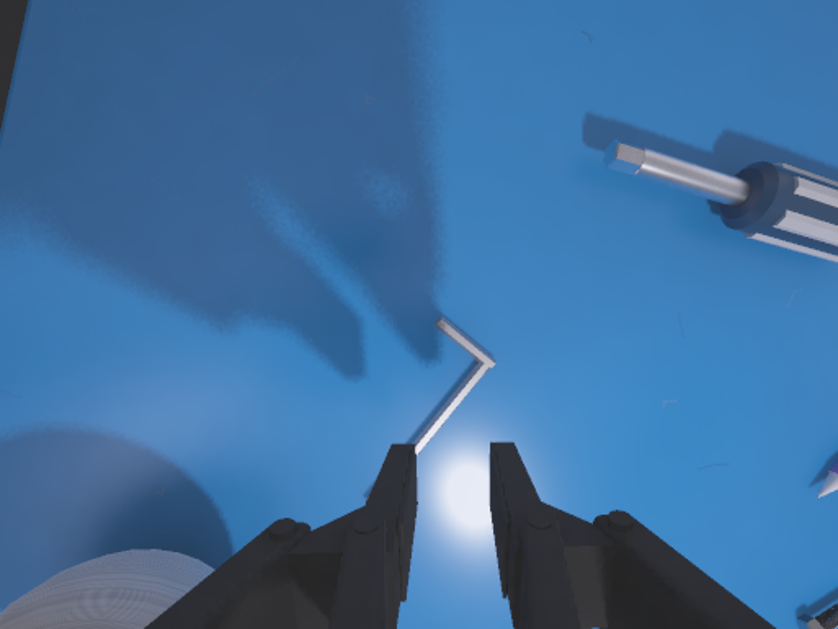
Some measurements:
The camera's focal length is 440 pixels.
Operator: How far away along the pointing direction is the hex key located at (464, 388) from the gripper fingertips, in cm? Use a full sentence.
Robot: Projected onto the approach axis, the distance from the fingertips to the hex key located at (464, 388) comes to 4 centimeters.
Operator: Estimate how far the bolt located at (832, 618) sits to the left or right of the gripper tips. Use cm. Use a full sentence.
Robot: The left/right gap between the gripper fingers and the bolt located at (832, 618) measures 19 centimeters right.
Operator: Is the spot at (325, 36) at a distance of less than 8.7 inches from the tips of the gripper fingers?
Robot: Yes.
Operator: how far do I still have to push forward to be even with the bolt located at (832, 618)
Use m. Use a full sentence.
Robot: The remaining forward travel before the fingers are even with the bolt located at (832, 618) is 0.07 meters.
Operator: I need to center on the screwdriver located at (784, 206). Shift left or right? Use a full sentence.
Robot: Measured against the claw, the screwdriver located at (784, 206) lies right.
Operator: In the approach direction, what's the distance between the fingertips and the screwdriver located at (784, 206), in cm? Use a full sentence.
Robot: The fingertips would draw even with the screwdriver located at (784, 206) after a forward move of 4 centimeters.
